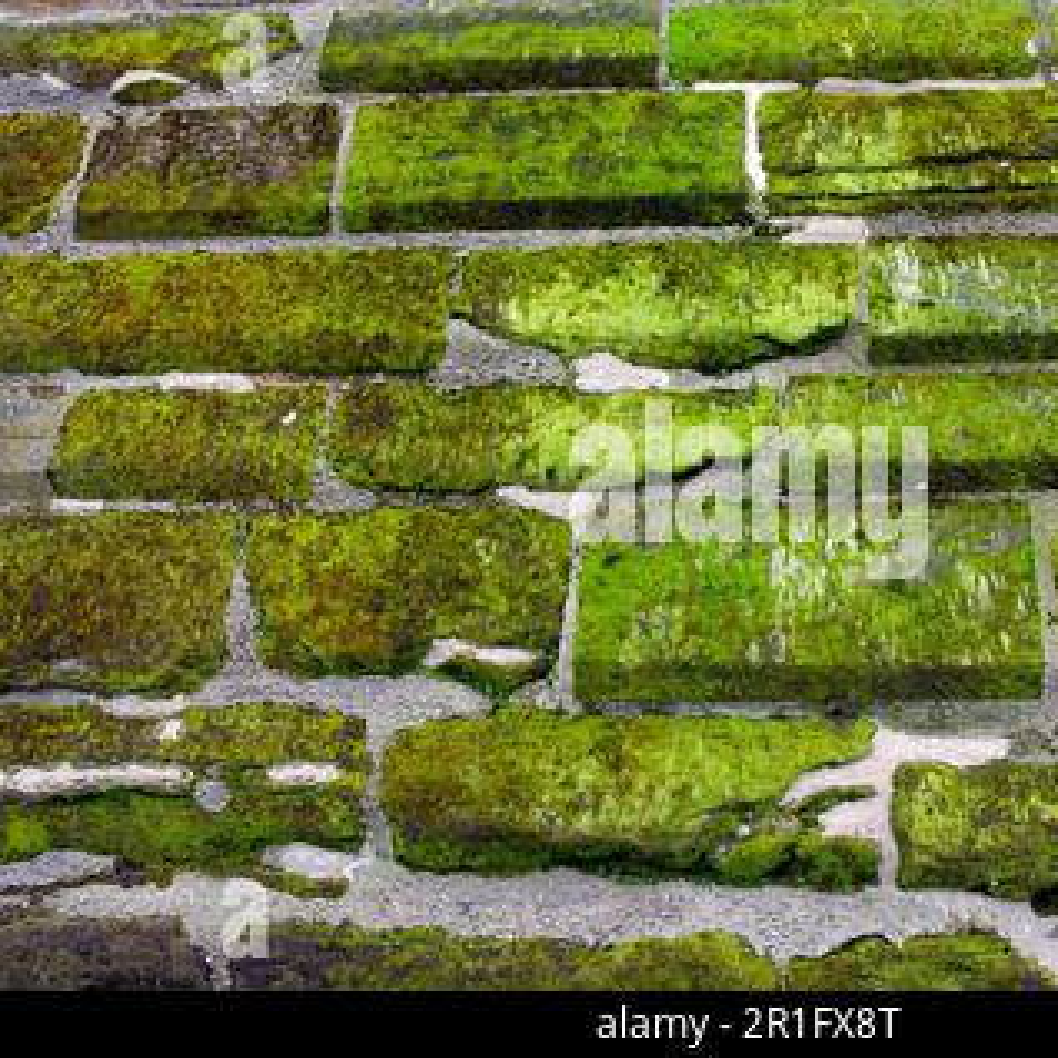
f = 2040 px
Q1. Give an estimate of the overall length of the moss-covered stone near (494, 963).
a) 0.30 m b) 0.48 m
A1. b

